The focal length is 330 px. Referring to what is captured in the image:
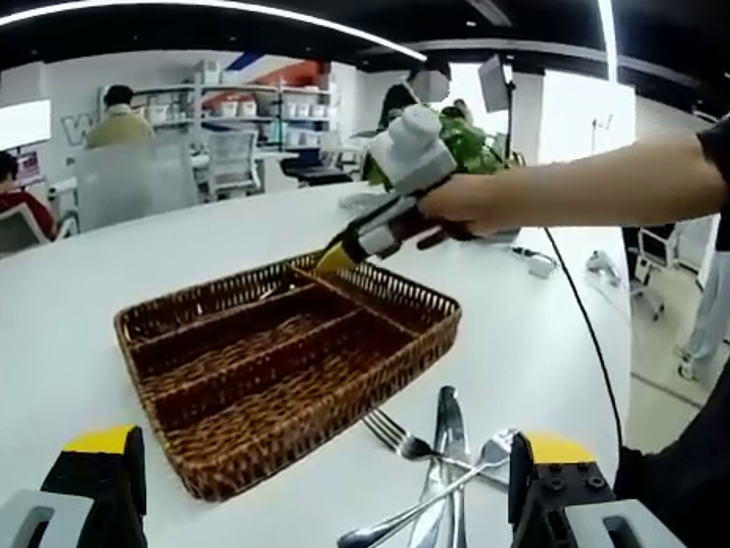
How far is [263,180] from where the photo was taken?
2707 mm

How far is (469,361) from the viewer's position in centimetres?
37.7

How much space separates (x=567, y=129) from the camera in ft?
13.185

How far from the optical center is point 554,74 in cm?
384.0

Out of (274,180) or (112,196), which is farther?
(274,180)

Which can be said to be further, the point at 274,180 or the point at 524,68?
the point at 524,68

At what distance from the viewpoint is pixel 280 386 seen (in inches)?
12.06

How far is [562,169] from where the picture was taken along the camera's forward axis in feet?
0.830

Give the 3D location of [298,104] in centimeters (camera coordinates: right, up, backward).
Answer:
(-101.4, 270.2, -471.9)

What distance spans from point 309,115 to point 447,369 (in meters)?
5.325

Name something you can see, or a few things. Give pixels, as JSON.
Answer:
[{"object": "white table", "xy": [46, 337]}, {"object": "brown wicker tray", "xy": [222, 451]}, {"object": "black cable", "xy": [590, 328]}]

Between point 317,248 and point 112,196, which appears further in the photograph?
point 112,196

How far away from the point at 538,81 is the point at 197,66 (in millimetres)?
5070

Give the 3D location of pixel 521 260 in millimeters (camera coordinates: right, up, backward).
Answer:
(364, 30, -709)

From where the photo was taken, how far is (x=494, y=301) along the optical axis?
521 millimetres

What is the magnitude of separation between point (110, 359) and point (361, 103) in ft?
21.421

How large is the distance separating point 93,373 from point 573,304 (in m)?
0.745

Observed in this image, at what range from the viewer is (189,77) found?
3484 millimetres
